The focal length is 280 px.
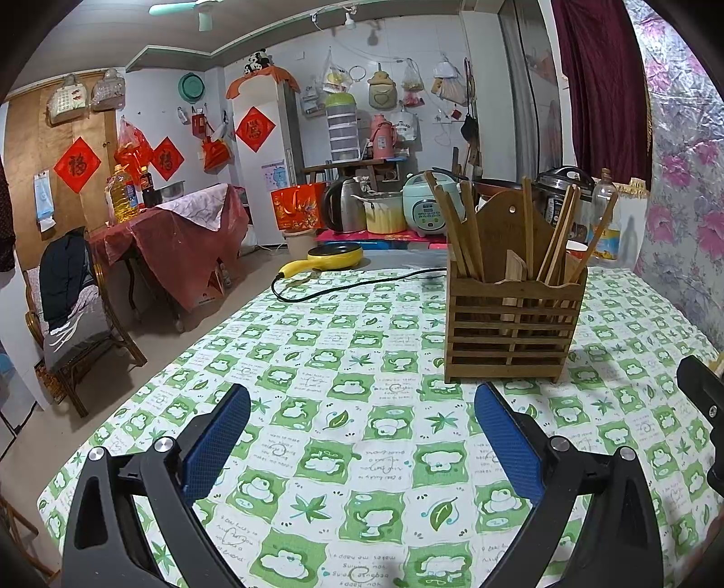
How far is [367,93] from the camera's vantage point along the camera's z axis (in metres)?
1.895

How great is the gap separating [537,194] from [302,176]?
215.2 centimetres

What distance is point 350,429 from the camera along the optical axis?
0.239 metres

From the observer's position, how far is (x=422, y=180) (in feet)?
3.011

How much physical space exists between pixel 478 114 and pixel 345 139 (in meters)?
1.103

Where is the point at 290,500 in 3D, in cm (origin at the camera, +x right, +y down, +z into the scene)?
(-5.6, 14.6, 17.0)

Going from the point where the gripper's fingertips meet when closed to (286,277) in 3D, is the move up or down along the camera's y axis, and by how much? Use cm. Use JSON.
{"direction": "up", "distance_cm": 10.4}

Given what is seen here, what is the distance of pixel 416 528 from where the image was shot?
0.476 ft

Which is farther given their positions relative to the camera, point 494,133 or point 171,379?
point 494,133

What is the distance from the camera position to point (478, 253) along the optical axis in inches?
8.80

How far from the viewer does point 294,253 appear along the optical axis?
2.042 meters

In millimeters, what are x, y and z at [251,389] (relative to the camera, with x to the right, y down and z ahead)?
(-129, 93, 295)

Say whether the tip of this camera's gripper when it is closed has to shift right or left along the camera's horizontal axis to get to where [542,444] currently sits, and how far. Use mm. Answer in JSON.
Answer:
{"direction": "right", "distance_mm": 51}

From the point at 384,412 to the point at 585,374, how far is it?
250 mm

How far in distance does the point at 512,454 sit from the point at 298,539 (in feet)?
0.532

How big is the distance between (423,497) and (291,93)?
2.842m

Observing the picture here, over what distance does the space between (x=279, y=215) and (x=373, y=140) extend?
3.058 ft

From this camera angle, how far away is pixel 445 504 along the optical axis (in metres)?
0.160

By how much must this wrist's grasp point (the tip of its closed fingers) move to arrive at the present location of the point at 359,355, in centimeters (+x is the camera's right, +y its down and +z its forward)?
(-0.4, 2.4, 21.5)

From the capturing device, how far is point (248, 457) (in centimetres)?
20.8

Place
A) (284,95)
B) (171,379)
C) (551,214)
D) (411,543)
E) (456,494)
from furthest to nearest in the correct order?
(284,95), (551,214), (171,379), (456,494), (411,543)

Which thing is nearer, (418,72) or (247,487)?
(247,487)

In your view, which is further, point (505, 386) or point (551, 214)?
point (551, 214)

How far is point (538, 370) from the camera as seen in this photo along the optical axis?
0.845ft

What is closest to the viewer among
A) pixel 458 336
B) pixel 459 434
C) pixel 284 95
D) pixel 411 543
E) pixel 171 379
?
pixel 411 543

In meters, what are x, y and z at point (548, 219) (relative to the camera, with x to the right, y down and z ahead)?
(0.643, -0.309, 0.776)

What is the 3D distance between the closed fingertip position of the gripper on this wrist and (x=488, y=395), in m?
0.060
